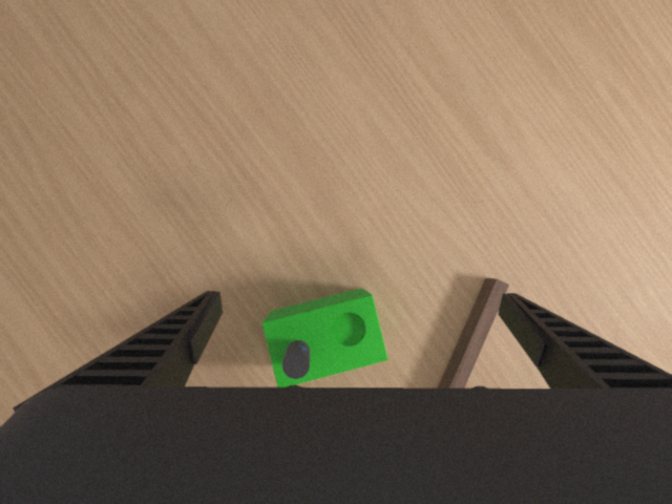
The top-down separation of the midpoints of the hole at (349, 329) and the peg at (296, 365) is 4.0 cm.
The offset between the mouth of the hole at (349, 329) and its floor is 0.6 cm.
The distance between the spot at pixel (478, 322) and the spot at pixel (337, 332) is 12.6 cm.
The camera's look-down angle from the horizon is 86°.
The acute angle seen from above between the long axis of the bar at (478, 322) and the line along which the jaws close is 66°.
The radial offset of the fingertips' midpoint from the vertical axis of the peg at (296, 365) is 6.0 cm.
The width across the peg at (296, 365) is 1.8 cm.
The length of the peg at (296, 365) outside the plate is 3.1 cm.
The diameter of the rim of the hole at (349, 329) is 2.5 cm.
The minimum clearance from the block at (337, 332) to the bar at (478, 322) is 6.9 cm.
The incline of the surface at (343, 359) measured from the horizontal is 0°.
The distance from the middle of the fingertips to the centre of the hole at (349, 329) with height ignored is 3.8 cm.
